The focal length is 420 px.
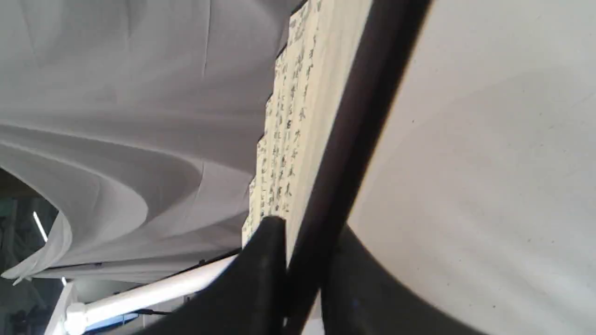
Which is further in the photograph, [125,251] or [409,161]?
[125,251]

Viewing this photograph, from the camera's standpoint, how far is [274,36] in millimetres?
1489

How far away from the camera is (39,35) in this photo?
1.21 m

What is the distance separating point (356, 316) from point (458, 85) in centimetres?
28.1

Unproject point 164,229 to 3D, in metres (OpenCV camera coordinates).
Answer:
(-0.684, 0.437, 2.132)

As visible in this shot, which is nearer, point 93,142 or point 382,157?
point 382,157

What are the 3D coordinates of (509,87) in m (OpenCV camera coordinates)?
(0.134, -0.036, 0.274)

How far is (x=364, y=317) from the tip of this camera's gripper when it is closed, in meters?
0.06

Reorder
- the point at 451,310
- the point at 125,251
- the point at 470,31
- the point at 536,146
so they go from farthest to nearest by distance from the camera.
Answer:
the point at 125,251 → the point at 451,310 → the point at 470,31 → the point at 536,146

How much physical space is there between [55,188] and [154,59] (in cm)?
74.9

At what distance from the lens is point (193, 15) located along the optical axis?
4.367 ft

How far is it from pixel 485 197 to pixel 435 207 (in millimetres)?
58

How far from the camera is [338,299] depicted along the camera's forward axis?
0.08 meters

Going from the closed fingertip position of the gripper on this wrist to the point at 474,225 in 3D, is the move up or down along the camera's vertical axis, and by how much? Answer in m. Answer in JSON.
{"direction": "down", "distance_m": 0.031}

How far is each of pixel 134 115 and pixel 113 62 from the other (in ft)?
0.87

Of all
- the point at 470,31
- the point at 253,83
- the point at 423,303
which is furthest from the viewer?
the point at 253,83

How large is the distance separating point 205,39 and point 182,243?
1.29 metres

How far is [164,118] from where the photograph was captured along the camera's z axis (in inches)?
64.02

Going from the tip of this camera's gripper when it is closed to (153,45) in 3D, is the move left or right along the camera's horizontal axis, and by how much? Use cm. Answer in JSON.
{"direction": "left", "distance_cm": 46.9}

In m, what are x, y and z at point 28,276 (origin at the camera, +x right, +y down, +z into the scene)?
(-1.333, 0.657, 2.087)

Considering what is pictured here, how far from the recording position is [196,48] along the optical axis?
142.3 cm

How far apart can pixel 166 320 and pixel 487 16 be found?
0.29m

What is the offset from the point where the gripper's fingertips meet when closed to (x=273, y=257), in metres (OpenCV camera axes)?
(-0.006, -0.005, -0.031)

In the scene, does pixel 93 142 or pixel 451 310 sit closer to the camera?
pixel 451 310

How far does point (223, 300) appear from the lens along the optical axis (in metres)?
0.07

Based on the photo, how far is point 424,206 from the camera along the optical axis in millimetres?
366

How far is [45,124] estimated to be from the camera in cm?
150.5
